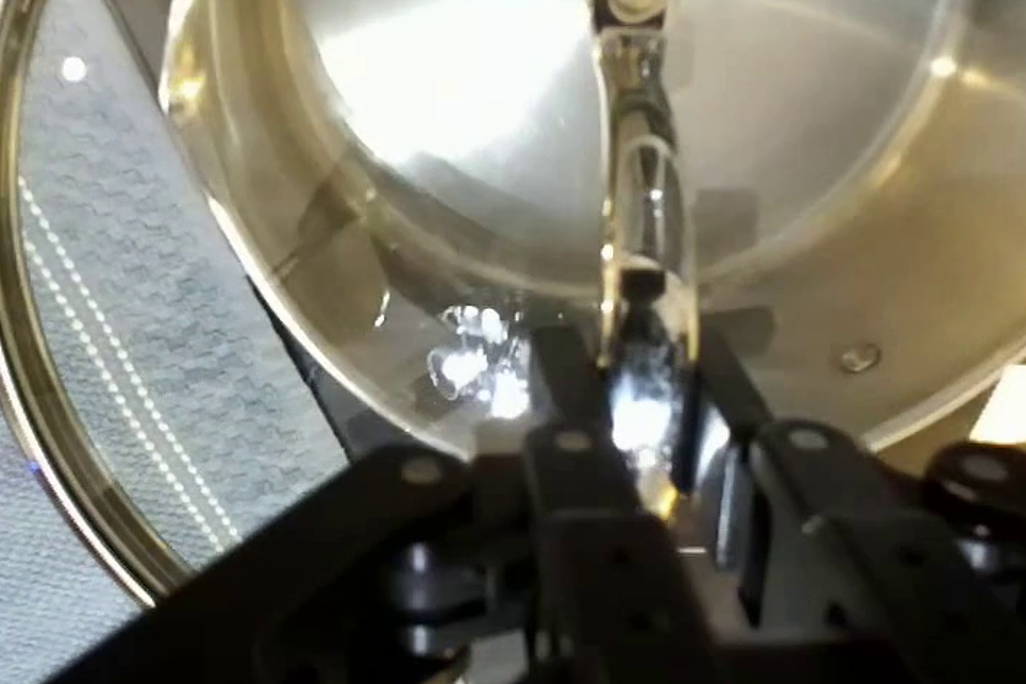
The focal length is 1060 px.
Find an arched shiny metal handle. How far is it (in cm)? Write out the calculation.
Pixel: (645, 309)
Edge pixels: (603, 233), (692, 230)
Apparent span = √((692 - 603)² + (233 - 230)²) = 89 px
Real span ≈ 1.4 cm
Depth = focal length · real span / apparent span = 1060 · 1.4 / 89 = 16.7 cm
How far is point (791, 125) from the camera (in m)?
0.310
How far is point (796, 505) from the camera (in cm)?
11.6
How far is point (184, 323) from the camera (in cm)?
39.0
